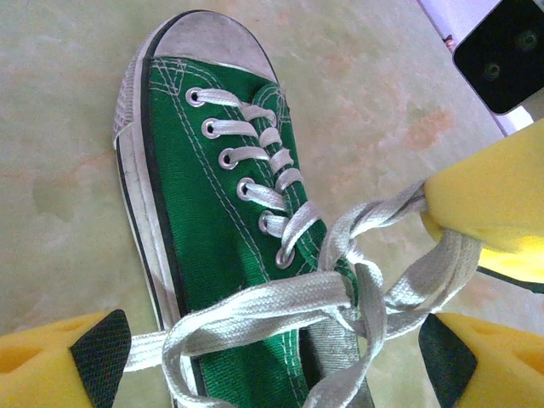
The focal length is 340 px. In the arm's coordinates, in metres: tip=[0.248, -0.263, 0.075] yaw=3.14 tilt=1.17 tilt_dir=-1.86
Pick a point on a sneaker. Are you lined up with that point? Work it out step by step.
Sneaker: at (212, 246)
Going straight down, the gripper lands at: (275, 308)
Offset right in the picture: about -0.009 m
Offset up in the picture: about 0.028 m
Picture right, in the arm's axes = (cos(yaw), sin(yaw)) = (cos(3.14), sin(3.14)) = (-1.000, 0.002)
Picture up, in the arm's axes = (-sin(yaw), cos(yaw)) = (-0.002, -1.000)
Move = offset right * picture right + offset up * picture up = -0.009 * (-1.000, 0.002) + 0.028 * (-0.002, -1.000) = (0.009, -0.028) m
New position = tip + move = (0.248, -0.263) + (0.009, -0.028) = (0.257, -0.291) m
Distance to move = sqrt(0.009^2 + (-0.028)^2) = 0.029 m
Lined up (within 0.02 m)? 0.029 >= 0.02, so no
